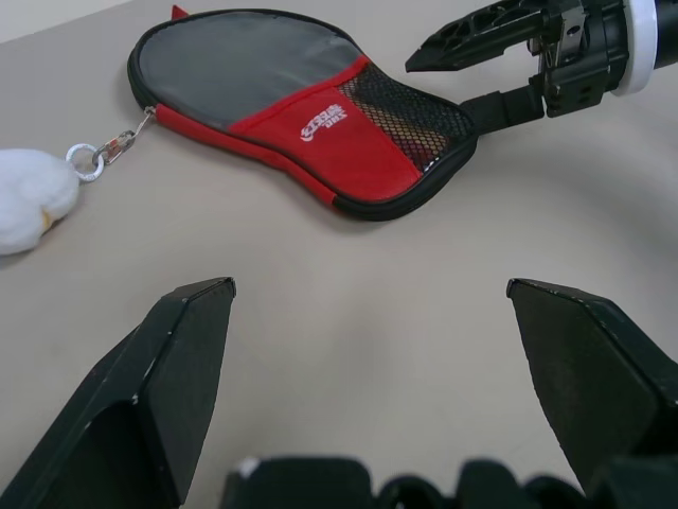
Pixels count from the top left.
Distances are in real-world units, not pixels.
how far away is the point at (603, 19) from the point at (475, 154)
9.9cm

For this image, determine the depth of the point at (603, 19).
20.8cm

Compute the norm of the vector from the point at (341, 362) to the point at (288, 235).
7.9cm

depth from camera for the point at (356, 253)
22.6cm

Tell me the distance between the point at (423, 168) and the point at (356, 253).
6.7cm

